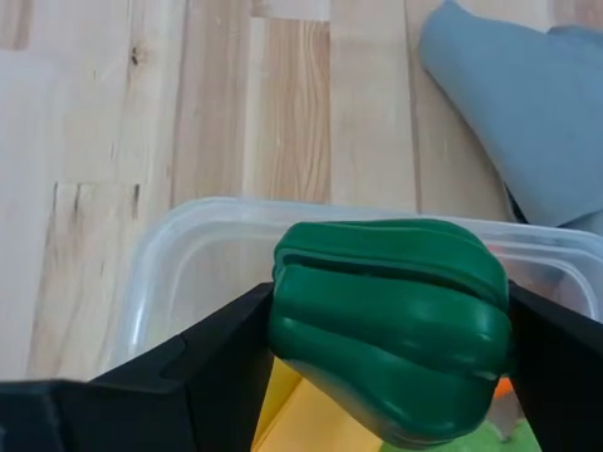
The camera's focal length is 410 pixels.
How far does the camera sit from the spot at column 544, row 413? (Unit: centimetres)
It's 7.6 cm away.
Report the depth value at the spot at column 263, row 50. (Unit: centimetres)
Roughly 22.4 cm from the viewpoint.
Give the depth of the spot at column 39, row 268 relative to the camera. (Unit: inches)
The camera is 7.7 in from the spot at column 39, row 268.
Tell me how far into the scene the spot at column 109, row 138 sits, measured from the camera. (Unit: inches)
Depth: 8.3 in.
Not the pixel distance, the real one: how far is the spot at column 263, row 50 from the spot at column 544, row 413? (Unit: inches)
Looks like 8.3 in.
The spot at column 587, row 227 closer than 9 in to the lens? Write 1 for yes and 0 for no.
1
